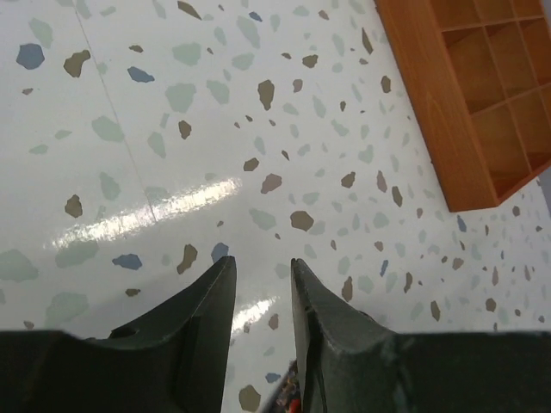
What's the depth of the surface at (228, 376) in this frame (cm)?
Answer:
It's 22 centimetres away.
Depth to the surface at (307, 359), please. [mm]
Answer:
Around 74 millimetres.
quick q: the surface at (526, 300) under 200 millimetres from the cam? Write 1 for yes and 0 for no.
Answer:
0
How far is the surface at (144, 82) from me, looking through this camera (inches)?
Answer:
It's about 8 inches away.
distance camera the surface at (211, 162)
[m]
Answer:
I'd estimate 0.23 metres.
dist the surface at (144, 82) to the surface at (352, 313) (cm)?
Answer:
20 centimetres or so.
